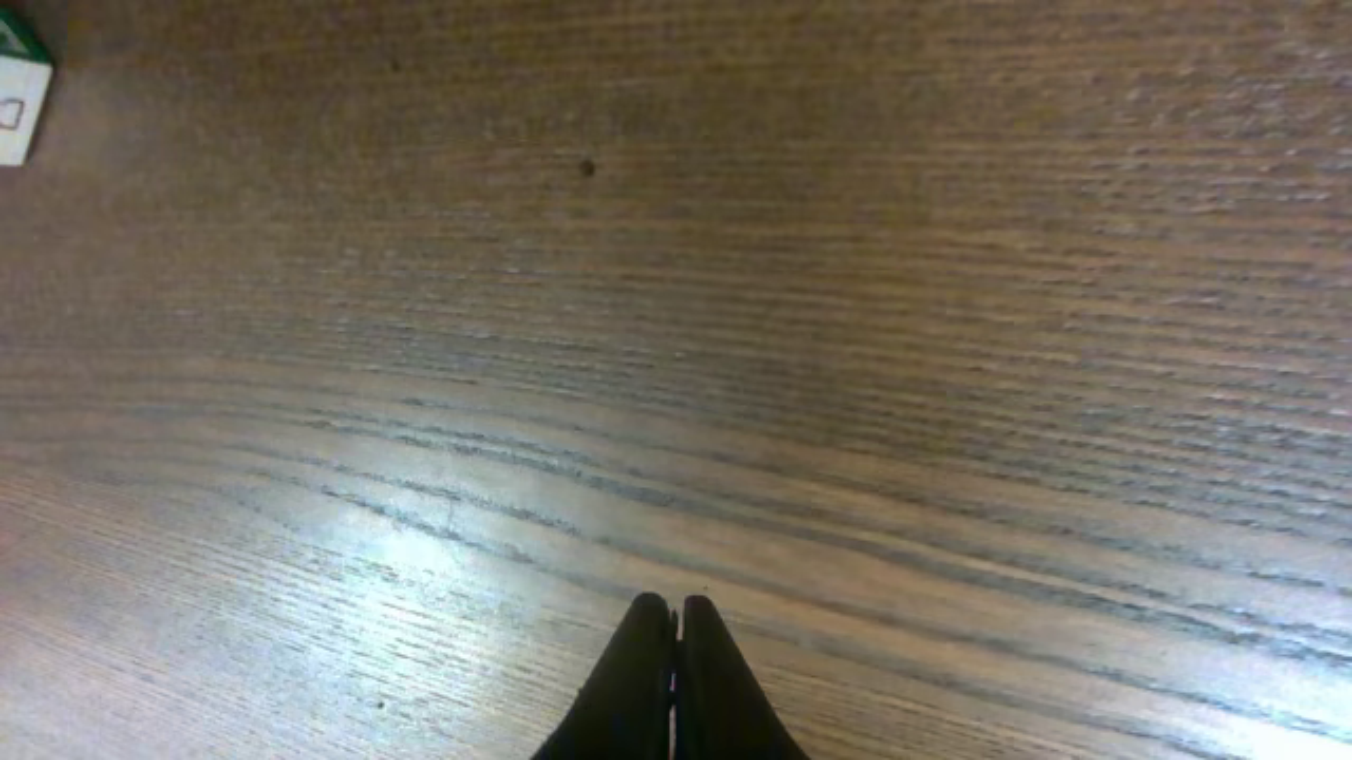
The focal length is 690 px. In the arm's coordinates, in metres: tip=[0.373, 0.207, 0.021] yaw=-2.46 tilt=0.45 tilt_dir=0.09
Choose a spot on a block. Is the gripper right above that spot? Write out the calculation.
Block: at (34, 62)
Going straight down, the gripper lands at: (733, 544)
Offset right in the picture ≈ -0.176 m
Offset up in the picture ≈ 0.095 m
Picture right, in the arm's axes = (cos(yaw), sin(yaw)) = (cos(-2.46), sin(-2.46)) = (-0.777, -0.630)
Picture up, in the arm's axes = (-sin(yaw), cos(yaw)) = (0.630, -0.777)
Move = offset right × picture right + offset up × picture up = -0.176 × (-0.777, -0.630) + 0.095 × (0.630, -0.777) = (0.197, 0.037) m
Goal = tip + move = (0.373, 0.207) + (0.197, 0.037) = (0.570, 0.244) m
Distance to move = √(0.197² + 0.037²) = 0.200 m
Lined up (within 0.02 m)? 0.200 ≥ 0.02, so no
